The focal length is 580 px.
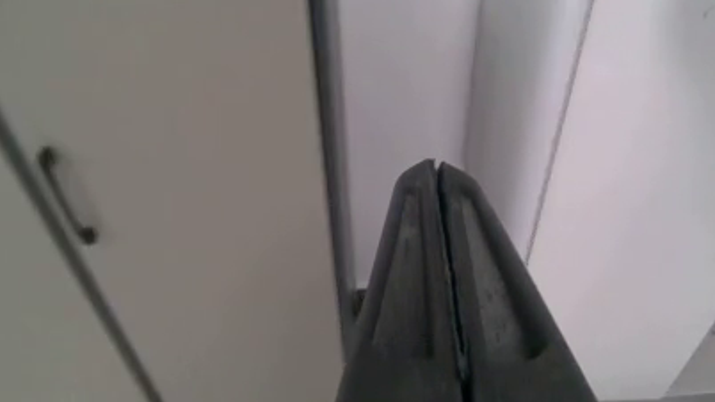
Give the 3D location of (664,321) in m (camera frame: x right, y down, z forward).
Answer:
(0.332, 0.130, 0.605)

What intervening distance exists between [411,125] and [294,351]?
0.316 meters

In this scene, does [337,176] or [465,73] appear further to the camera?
[465,73]

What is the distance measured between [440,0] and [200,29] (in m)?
0.338

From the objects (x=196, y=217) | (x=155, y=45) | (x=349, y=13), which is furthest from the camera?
(x=349, y=13)

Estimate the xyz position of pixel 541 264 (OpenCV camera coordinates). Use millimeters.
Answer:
(176, 60, 544)

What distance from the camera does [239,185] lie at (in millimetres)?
476

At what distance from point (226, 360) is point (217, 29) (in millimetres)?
389

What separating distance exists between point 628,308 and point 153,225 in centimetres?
47.4

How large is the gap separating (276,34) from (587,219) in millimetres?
310

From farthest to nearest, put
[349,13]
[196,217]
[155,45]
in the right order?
[349,13] → [196,217] → [155,45]

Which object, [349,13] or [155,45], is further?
[349,13]

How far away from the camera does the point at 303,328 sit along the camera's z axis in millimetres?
608

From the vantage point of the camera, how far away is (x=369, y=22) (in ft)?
2.153

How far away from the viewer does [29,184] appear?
466 mm

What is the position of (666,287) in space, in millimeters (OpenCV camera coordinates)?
(313, 88, 567)

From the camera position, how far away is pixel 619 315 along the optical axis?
600 millimetres

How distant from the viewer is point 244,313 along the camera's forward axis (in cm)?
59.0

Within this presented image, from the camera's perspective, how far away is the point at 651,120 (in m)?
0.431

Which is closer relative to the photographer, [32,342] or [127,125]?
[127,125]

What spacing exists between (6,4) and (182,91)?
114mm

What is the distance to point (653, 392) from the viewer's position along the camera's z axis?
70.7 cm

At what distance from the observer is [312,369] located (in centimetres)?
66.1
